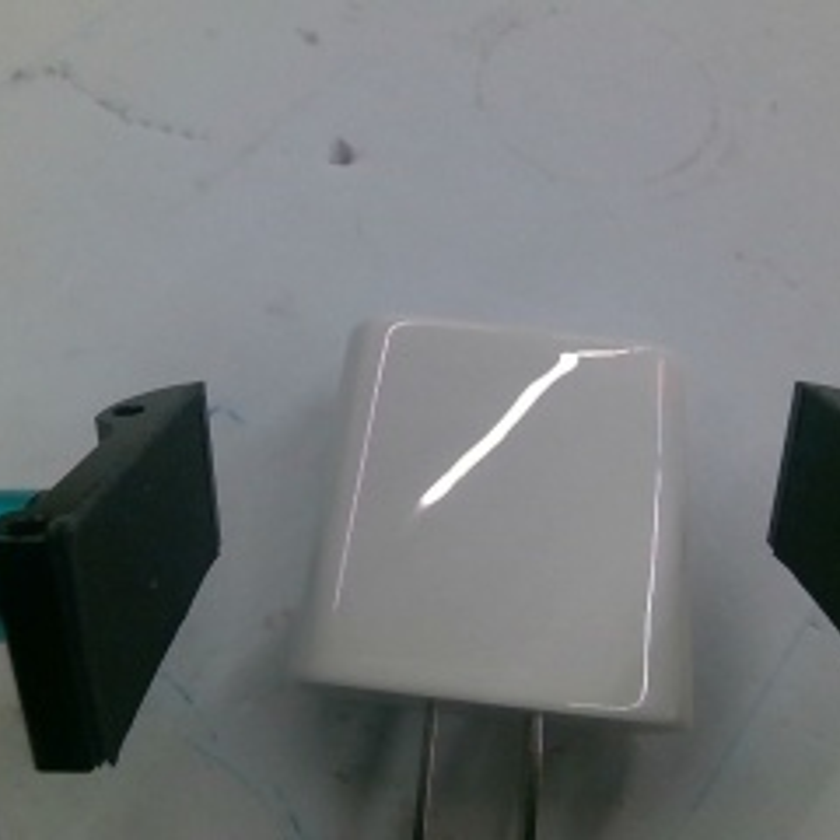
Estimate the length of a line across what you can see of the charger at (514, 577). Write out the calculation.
Actual size ≈ 4.3 cm
Edge pixels: (316, 577), (677, 577)
Size in the image = 677 − 316 = 361 px
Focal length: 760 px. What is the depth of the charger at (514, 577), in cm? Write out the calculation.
Depth = focal length × actual size / size in the image = 760 × 4.3 / 361 = 9.1 cm
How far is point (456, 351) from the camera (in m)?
0.10
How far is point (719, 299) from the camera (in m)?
0.14
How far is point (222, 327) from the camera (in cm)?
13.2
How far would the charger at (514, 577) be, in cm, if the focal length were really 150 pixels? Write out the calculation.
Depth = focal length × actual size / size in the image = 150 × 4.3 / 361 = 1.8 cm
